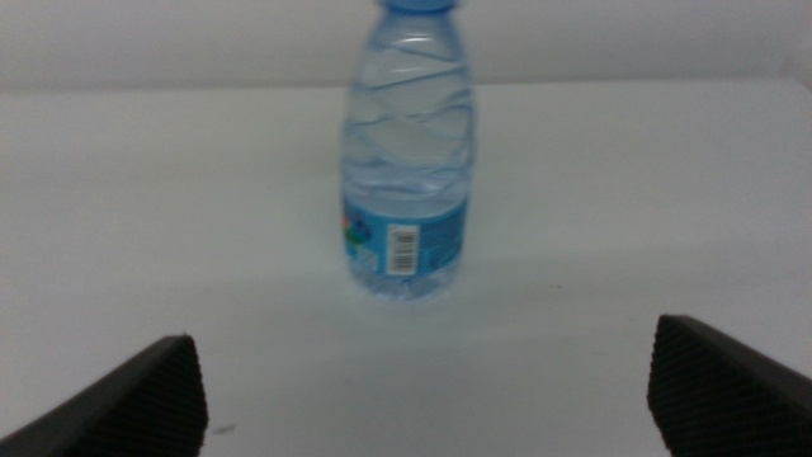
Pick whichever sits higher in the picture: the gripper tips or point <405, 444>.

The gripper tips.

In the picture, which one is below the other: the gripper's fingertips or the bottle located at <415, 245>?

The gripper's fingertips.

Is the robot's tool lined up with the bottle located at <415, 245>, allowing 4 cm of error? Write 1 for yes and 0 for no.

1

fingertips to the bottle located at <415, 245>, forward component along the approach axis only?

14.6 cm.

